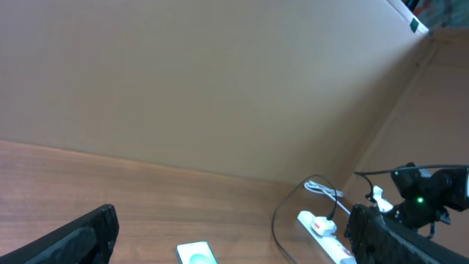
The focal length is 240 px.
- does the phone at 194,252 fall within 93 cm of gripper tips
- Yes
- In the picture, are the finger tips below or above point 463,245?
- Above
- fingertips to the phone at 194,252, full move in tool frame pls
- Left by 7.6 cm, then down by 32.6 cm, then forward by 23.0 cm
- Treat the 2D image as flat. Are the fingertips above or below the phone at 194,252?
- Above
